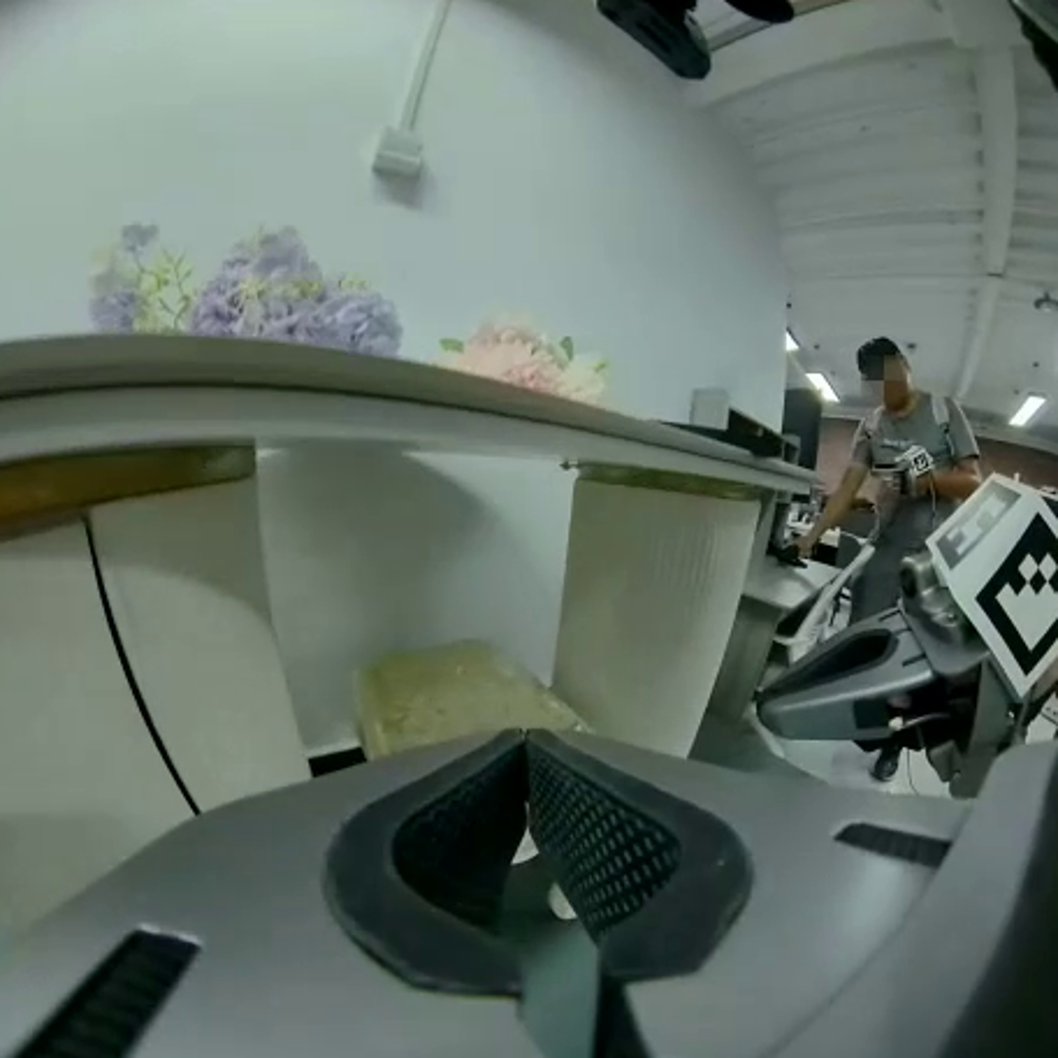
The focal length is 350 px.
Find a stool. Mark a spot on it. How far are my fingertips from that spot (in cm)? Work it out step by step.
Where the fingertips would meet: pixel (547, 720), depth ~ 11.0 cm
Stool: pixel (460, 694), depth ~ 45.0 cm
Ahead = object depth - fingertip depth = 45.0 - 11.0 = 34.0 cm
Right of the fingertips ~ -9.2 cm
Down from the fingertips ~ 12.9 cm
Total distance = sqrt(ahead**2 + right**2 + down**2) = sqrt(34.0**2 + (-9.2)**2 + 12.9**2) = 37.5 cm
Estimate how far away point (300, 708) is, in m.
0.63
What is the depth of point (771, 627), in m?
0.91
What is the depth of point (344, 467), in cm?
56.1
